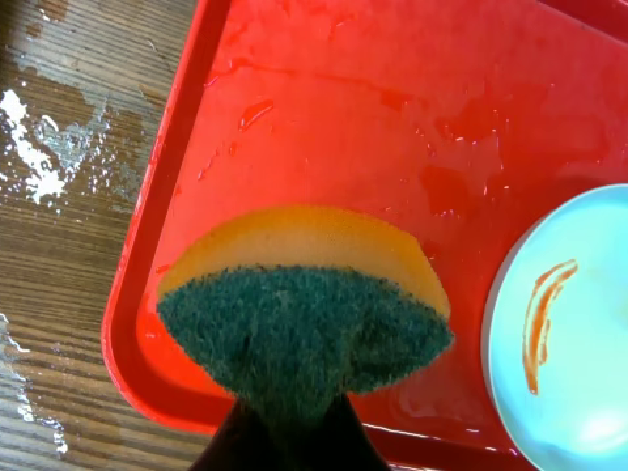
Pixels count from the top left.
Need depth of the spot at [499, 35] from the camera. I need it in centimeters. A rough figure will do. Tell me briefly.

It's about 26 cm away.

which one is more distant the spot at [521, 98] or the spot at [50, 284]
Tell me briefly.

The spot at [521, 98] is further.

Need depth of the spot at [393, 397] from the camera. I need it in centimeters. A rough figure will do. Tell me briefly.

I'd say 25 cm.

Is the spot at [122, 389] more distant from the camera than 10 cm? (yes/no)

Yes.

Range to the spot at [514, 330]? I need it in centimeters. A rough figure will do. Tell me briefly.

It's roughly 27 cm from the lens.

